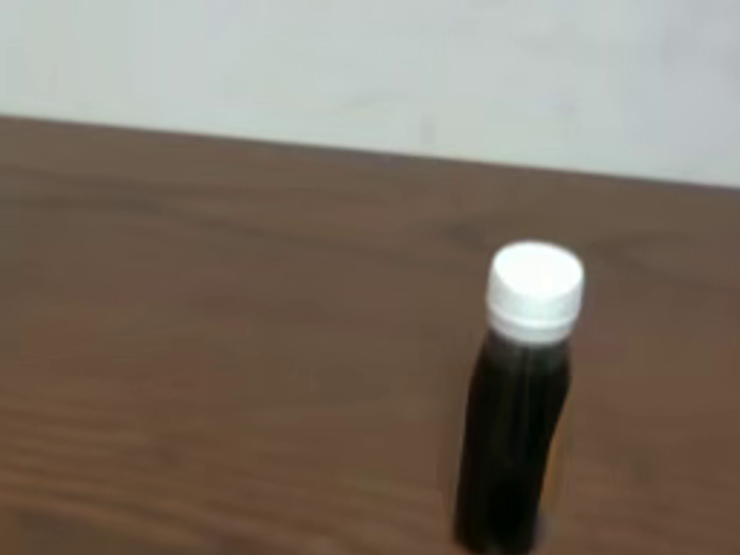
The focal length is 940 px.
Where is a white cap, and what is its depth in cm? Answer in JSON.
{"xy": [536, 281], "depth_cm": 29.4}
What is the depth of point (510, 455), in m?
0.31
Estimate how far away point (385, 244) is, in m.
0.53
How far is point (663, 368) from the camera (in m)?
0.44
